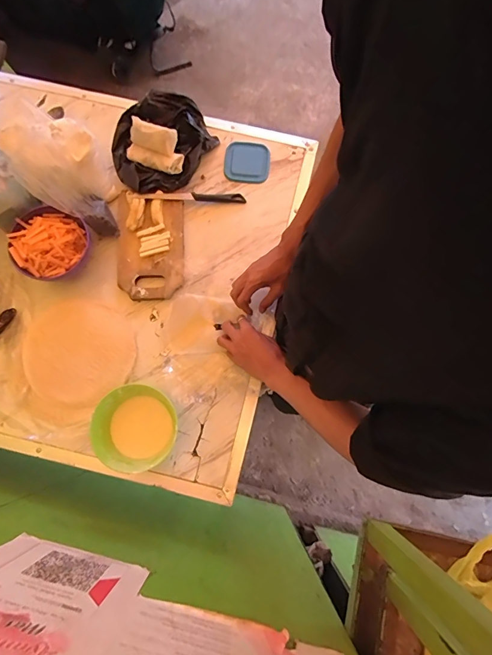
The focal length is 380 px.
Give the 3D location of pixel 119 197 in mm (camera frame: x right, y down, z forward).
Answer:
(-272, -277, 827)

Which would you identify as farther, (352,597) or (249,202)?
(249,202)

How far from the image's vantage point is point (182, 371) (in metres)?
0.731

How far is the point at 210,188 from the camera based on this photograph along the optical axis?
83.6 cm

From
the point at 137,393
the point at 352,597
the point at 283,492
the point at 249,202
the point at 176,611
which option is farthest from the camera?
the point at 283,492

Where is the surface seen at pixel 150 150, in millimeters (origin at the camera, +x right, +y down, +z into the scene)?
(-197, -364, 797)

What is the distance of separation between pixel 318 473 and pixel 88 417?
0.949m

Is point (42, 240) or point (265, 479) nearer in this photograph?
point (42, 240)

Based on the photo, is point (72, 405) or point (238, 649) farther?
point (72, 405)

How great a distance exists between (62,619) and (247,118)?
1.890 meters

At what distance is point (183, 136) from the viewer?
81.9 cm

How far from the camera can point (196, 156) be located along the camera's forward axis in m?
0.819

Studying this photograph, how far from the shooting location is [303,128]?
5.723ft

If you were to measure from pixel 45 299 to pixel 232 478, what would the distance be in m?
0.517

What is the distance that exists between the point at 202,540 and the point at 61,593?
379 millimetres

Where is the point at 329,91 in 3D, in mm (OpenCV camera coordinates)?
(374, -1059, 1743)

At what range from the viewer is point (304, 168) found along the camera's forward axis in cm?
85.1

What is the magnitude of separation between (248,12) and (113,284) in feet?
6.110

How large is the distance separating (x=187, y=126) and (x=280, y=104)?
1.172 metres

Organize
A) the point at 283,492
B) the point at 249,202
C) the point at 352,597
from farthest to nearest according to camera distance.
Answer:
the point at 283,492 → the point at 249,202 → the point at 352,597

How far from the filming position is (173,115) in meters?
0.836

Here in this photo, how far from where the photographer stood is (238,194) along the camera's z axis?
0.828 metres

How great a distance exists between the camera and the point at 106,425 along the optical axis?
671 mm
